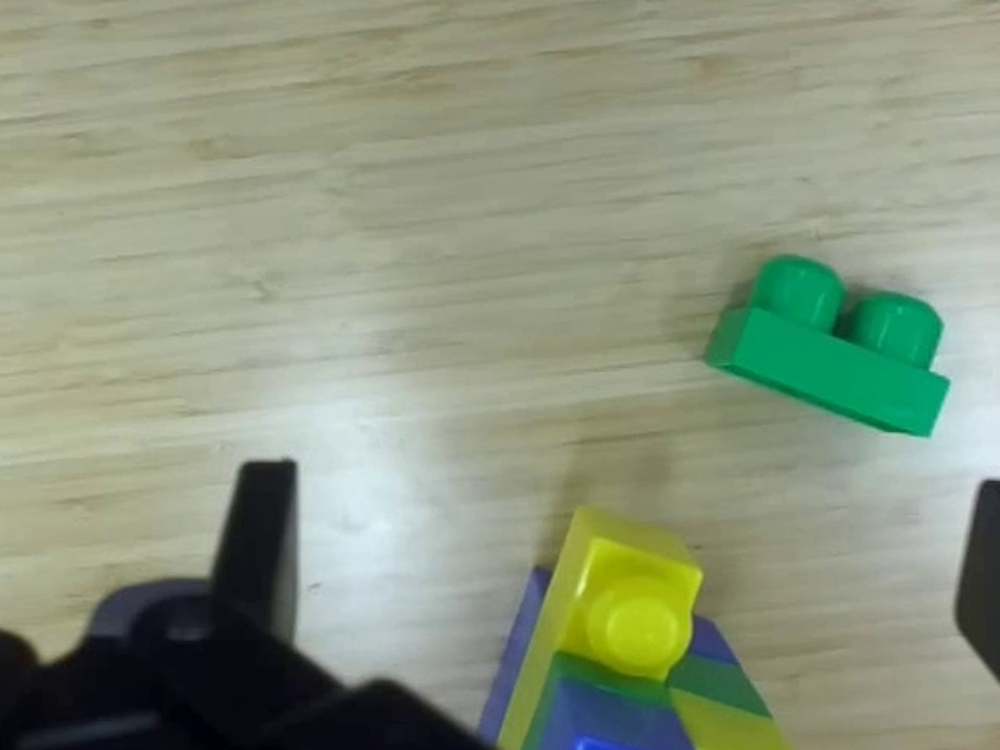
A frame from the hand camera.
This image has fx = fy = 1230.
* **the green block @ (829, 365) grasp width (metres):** 0.070
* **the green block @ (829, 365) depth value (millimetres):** 375
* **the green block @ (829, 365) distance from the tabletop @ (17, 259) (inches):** 10.3
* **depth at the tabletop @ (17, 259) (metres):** 0.408
